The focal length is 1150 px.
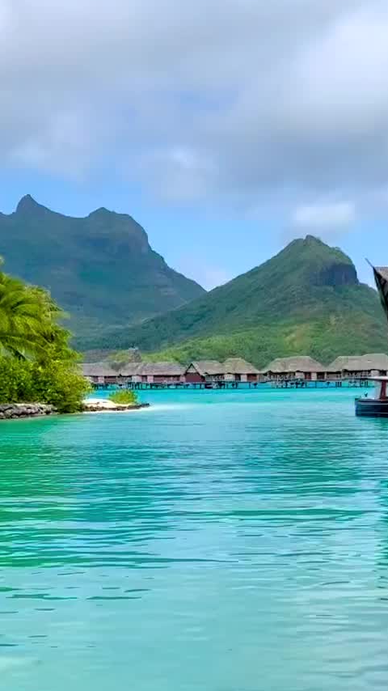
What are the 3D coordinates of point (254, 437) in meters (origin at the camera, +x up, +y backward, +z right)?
(-3.03, -37.65, 1.98)

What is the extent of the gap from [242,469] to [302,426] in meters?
21.3

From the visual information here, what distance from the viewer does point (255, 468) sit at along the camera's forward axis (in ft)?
81.3

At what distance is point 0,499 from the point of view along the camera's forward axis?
18035 millimetres

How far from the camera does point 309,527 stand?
14.5 m

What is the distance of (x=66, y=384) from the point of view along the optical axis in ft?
191

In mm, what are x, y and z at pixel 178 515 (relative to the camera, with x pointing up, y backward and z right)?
(-2391, -15961, -221)

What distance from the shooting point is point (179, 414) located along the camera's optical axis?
59541 millimetres

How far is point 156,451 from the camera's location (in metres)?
31.0

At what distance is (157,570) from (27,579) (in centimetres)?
131

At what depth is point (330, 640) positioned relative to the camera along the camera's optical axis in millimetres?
8106

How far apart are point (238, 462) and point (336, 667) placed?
63.3ft

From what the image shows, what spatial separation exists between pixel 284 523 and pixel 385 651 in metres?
7.07

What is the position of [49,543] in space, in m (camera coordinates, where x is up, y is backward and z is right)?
(-2.32, -13.31, -1.70)

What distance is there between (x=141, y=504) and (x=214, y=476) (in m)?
5.17

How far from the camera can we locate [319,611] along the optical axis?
9141mm

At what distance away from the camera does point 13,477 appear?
2197 cm
